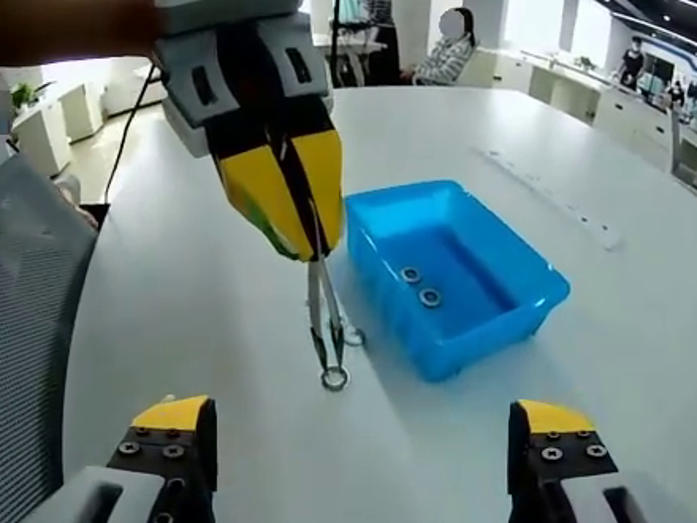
As seen in the photo, which lies farther from the camera: the spot at (445, 192) or the spot at (376, 338)?
The spot at (445, 192)
camera to the spot at (553, 332) distance pls
About 23.6 centimeters
Along the viewing direction, how far away is the spot at (385, 460)?
About 17.0 centimeters
Is the spot at (94, 132) more distant from the camera than 100 centimeters?
Yes
closer to camera: the spot at (540, 7) or the spot at (399, 469)?
The spot at (399, 469)
How long would a straight line from the spot at (445, 192) to the spot at (540, 7) be?
About 523.5 centimeters
Say how far the spot at (385, 460) is from the spot at (553, 332).
About 17.2 centimeters
